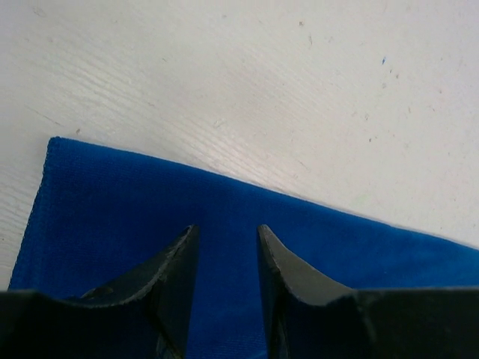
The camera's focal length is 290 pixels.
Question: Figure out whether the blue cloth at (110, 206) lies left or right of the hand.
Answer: Aligning the TCP with the blue cloth at (110, 206) requires a shift to the left.

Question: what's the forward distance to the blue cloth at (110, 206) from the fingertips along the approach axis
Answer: Projected onto the approach axis, the distance from the fingertips to the blue cloth at (110, 206) comes to 18 millimetres.

